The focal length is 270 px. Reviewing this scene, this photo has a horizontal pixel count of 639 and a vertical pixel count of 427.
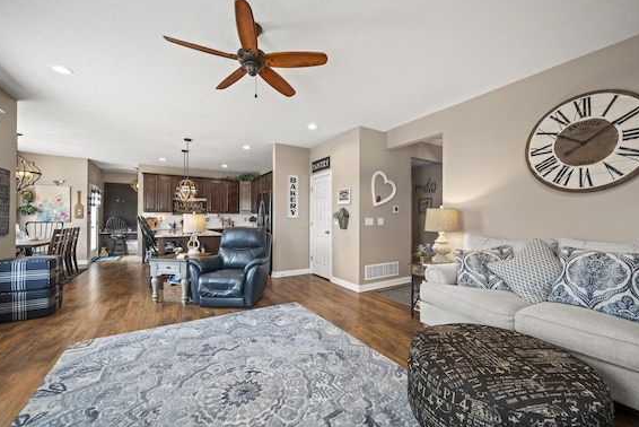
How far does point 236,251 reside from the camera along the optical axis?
413 cm

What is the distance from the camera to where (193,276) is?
3.62 meters

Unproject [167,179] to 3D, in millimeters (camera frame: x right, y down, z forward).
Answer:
(-4324, -979, 7914)

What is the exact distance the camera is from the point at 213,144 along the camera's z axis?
5.58 m

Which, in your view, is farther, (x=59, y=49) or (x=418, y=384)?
(x=59, y=49)

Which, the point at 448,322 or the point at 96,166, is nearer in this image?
the point at 448,322

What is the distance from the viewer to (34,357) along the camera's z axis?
2295mm

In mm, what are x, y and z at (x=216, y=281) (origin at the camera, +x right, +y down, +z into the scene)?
(-1314, 879, 3508)

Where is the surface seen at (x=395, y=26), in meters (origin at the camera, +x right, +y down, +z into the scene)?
(0.60, -1.45, 2.11)

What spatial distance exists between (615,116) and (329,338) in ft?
10.4

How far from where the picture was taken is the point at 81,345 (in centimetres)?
250

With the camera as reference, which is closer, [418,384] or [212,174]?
[418,384]

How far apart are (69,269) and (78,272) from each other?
0.95ft

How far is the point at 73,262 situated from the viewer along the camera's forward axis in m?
6.03

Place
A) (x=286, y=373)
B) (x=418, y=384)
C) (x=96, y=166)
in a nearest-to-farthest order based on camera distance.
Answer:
(x=418, y=384) → (x=286, y=373) → (x=96, y=166)

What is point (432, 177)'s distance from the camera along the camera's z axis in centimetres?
661

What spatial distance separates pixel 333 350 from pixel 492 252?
71.1 inches

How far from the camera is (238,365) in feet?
7.06

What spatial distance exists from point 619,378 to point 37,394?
3.62 metres

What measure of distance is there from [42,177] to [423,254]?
8352mm

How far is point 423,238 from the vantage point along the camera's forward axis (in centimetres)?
670

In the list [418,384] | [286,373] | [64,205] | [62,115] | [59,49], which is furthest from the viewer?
[64,205]

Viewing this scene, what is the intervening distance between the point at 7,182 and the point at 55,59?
172cm
